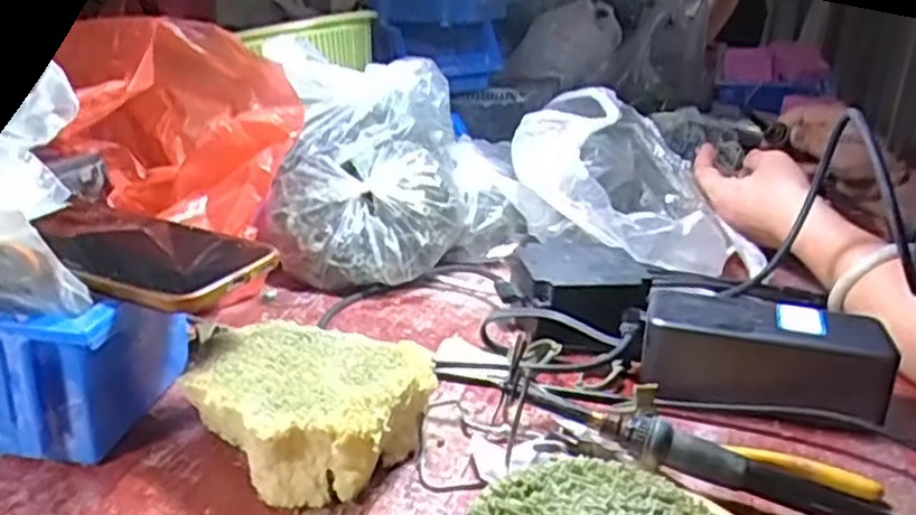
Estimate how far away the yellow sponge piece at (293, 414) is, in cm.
38.4
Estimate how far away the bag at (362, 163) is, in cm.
60.6
